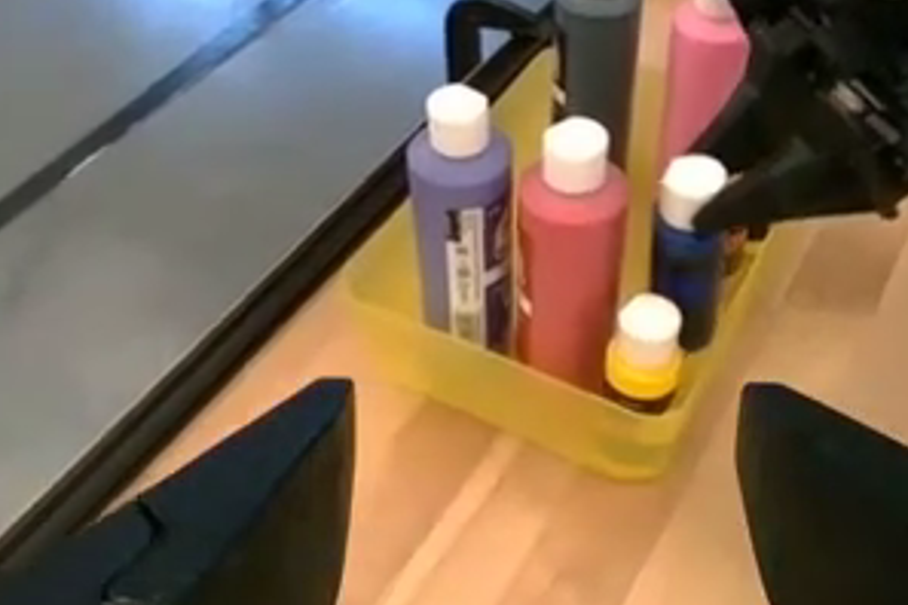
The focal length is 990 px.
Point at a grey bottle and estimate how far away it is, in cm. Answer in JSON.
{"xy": [597, 10], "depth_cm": 54.2}
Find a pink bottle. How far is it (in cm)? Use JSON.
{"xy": [576, 184], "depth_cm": 42.0}
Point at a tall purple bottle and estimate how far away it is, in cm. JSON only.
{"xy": [460, 151], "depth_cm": 44.2}
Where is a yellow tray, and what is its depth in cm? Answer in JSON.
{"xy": [622, 441], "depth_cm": 46.0}
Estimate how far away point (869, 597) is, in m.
0.078
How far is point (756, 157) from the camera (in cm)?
44.5
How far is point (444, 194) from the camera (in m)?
0.448
